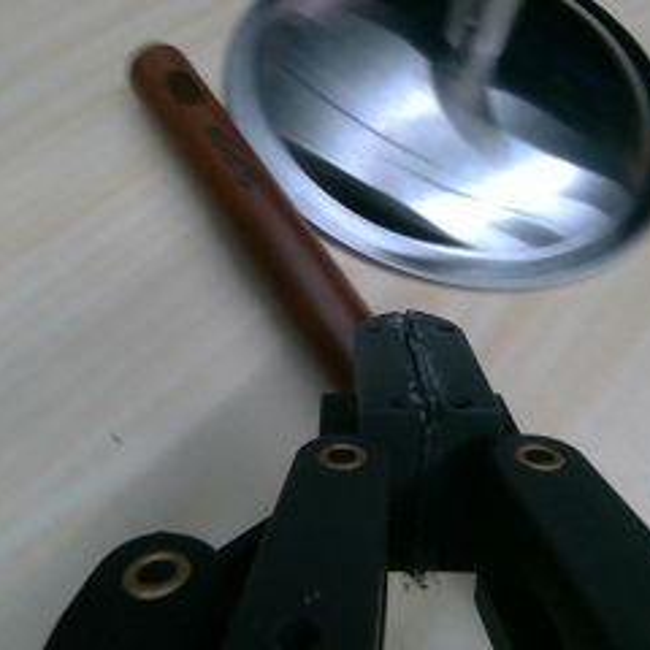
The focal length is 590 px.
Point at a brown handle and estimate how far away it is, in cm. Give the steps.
Position in the image: (245, 204)
Edges: (230, 227), (282, 192)
Span in the image = sqrt((282 - 230)**2 + (227 - 192)**2) = 63 px
True span ~ 1.6 cm
Depth = focal length * true span / span in the image = 590 * 1.6 / 63 = 15.0 cm
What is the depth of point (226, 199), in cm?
15.2
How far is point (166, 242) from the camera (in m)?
0.16
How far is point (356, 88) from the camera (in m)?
0.18
